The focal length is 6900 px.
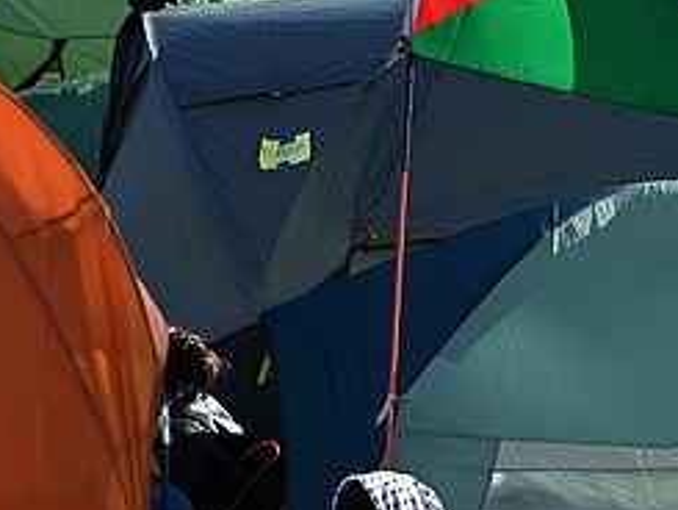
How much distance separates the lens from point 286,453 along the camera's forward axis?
18906 mm

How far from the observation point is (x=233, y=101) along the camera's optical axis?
974 inches

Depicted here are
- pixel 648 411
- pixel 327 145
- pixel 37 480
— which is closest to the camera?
pixel 37 480

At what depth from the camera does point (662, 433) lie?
1827cm

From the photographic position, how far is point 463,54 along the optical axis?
59.6 ft

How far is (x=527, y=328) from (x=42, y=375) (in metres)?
3.99

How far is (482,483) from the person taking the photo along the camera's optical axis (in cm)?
1819

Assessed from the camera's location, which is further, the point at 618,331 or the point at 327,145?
the point at 327,145

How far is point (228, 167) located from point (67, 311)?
9.30 meters

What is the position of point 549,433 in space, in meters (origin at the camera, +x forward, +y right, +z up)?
(18.24, 0.56, -0.47)

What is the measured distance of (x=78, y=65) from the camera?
102 feet

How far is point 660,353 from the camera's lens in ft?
60.8

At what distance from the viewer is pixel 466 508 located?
1807 centimetres

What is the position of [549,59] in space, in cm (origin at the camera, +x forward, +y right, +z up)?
(1851, 56, 52)

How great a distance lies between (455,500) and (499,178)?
4380 mm

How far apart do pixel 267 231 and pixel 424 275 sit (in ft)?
15.3

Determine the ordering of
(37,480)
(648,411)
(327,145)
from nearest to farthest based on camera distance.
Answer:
(37,480), (648,411), (327,145)

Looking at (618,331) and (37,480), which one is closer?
(37,480)

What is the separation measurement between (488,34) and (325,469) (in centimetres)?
131

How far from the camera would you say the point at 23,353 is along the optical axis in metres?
14.8

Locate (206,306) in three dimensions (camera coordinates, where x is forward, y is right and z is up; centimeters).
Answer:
(2337, -45, -17)

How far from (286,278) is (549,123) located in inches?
39.2
